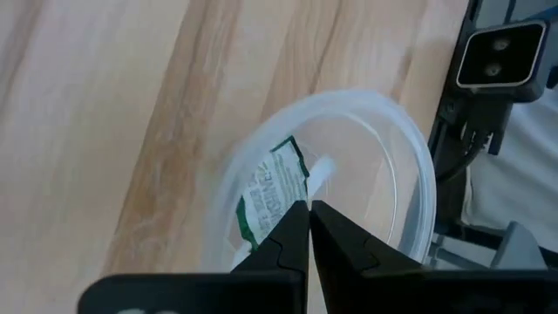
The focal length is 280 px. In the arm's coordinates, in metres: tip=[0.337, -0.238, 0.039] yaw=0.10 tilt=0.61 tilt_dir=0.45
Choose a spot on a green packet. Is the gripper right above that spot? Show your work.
Green packet: at (271, 192)
Where the gripper would land: (270, 193)
Gap right in the image ≈ 0.001 m
Gap up in the image ≈ 0.001 m
Image right, in the arm's axes = (cos(yaw), sin(yaw)) = (cos(0.10), sin(0.10)) = (0.995, 0.100)
Image up, in the arm's axes = (-sin(yaw), cos(yaw)) = (-0.100, 0.995)
Move = gap right × image right + gap up × image up = 0.001 × (0.995, 0.100) + 0.001 × (-0.100, 0.995) = (0.001, 0.001) m
New position = tip + move = (0.337, -0.238) + (0.001, 0.001) = (0.338, -0.237) m
Length of the move = √(0.001² + 0.001²) = 0.001 m
Lined up (within 0.02 m)? 0.001 < 0.02, so yes
